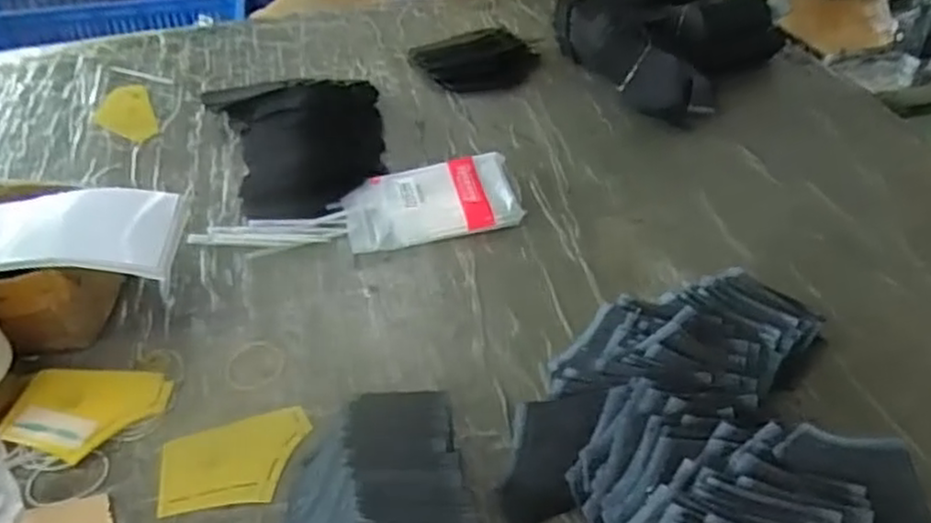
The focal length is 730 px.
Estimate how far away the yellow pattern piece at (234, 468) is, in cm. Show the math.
Opposite edges: (159, 467), (312, 428)
True size ≈ 11.5 cm
Size in pixels = √((312 - 159)² + (467 - 428)²) = 158 px
Distance = focal length · true size / size in pixels = 730 · 11.5 / 158 = 53.1 cm
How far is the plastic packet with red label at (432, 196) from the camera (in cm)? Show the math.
Opposite edges: (346, 223), (513, 189)
True size ≈ 17.3 cm
Size in pixels = √((513 - 346)² + (223 - 189)²) = 170 px
Distance = focal length · true size / size in pixels = 730 · 17.3 / 170 = 74.3 cm
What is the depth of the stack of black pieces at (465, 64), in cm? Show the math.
Opposite edges: (412, 64), (536, 41)
True size ≈ 16.9 cm
Size in pixels = √((536 - 412)² + (64 - 41)²) = 126 px
Distance = focal length · true size / size in pixels = 730 · 16.9 / 126 = 97.9 cm
